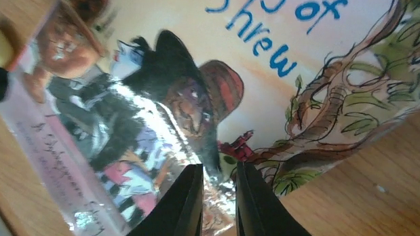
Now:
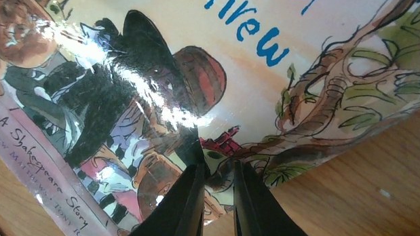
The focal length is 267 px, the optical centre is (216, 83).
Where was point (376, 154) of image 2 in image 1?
[373, 154]
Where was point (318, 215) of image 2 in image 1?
[323, 209]
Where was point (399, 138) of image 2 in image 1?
[393, 141]
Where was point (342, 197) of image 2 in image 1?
[344, 192]
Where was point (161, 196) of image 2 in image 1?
hidden
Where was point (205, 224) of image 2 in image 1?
on the gripper
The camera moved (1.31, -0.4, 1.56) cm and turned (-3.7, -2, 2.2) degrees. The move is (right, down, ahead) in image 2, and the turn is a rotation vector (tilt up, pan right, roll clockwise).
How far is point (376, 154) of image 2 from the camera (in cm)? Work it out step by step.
Same point in image 1: (373, 154)
Lens distortion: small
Corrected for the turn = (373, 154) rotated by (3.7, 2, -2.2) degrees = (386, 131)
Shift in y = 131 - 154 = -23 px
Pixels from centre = 131 - 83 = 48 px
Depth = (focal length × move down - pixels from centre × move ahead) / shift = (267 × (-0.4) - 48 × 1.56) / (-23) = (-106.8 - 74.88) / (-23) = -181.68 / (-23) = 7.9 cm
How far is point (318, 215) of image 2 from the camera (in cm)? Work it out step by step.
Same point in image 1: (323, 209)
Lens distortion: small
Corrected for the turn = (323, 209) rotated by (3.7, 2, -2.2) degrees = (335, 186)
Shift in y = 186 - 215 = -29 px
Pixels from centre = 186 - 83 = 103 px
Depth = (focal length × move down - pixels from centre × move ahead) / shift = (267 × (-0.4) - 103 × 1.56) / (-29) = (-106.8 - 160.68) / (-29) = -267.48 / (-29) = 9.2 cm
